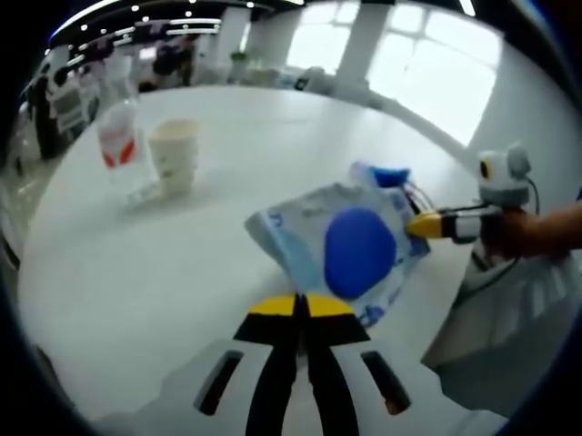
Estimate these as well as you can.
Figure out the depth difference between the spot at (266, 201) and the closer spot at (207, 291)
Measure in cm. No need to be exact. 10 cm
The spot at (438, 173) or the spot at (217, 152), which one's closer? the spot at (217, 152)
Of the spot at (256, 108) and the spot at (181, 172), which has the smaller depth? the spot at (181, 172)
